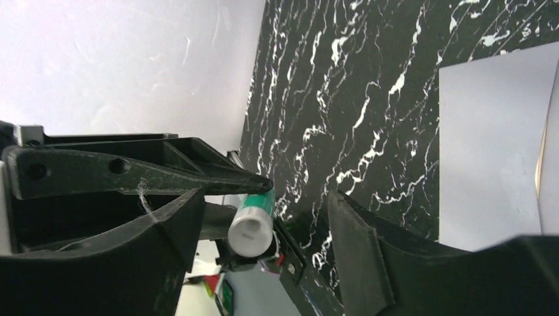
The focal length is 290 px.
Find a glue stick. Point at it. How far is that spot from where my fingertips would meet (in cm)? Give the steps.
Where the fingertips would meet: pixel (264, 194), depth ≈ 14.9 cm
Glue stick: pixel (251, 228), depth ≈ 14.2 cm
Forward = object depth - fingertip depth = 14.2 - 14.9 = -0.7 cm
Right of the fingertips ≈ -0.6 cm
Down from the fingertips ≈ 1.6 cm
Straight-line distance = √(forward² + right² + down²) = √((-0.7)² + (-0.6)² + 1.6²) = 1.8 cm
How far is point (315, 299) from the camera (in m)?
0.527
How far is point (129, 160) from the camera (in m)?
0.148
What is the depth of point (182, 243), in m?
0.111
